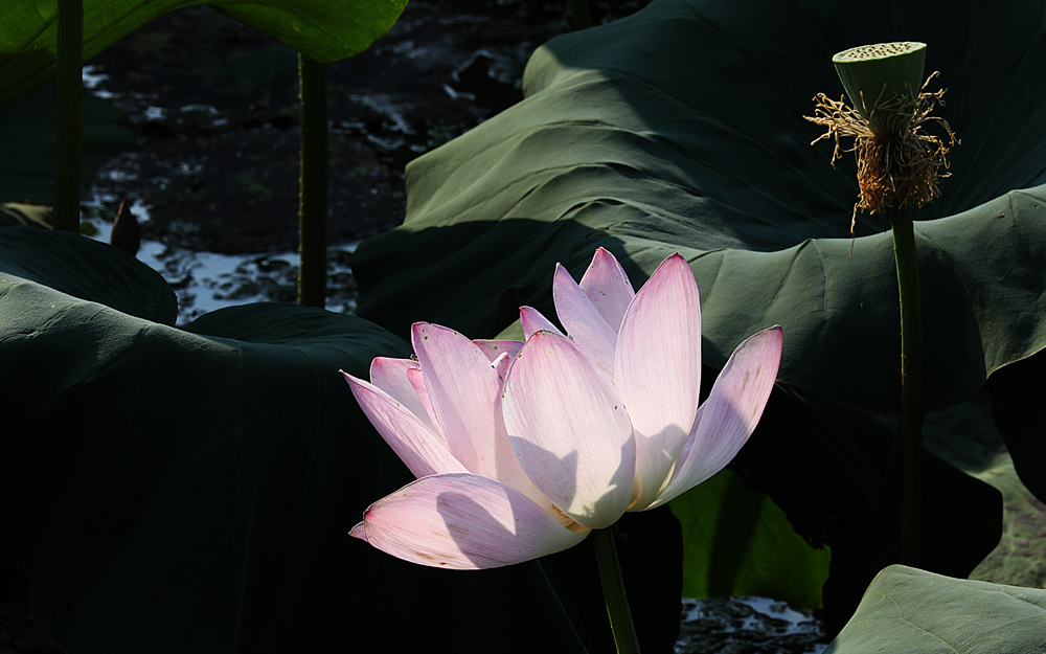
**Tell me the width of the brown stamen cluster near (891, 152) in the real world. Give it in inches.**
3.1 inches

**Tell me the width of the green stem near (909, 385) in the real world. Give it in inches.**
0.4 inches

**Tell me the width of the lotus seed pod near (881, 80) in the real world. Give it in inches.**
1.8 inches

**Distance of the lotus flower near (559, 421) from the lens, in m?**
0.582 meters

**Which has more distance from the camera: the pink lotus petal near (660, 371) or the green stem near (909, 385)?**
the green stem

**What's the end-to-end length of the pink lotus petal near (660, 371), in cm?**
10.2 centimeters

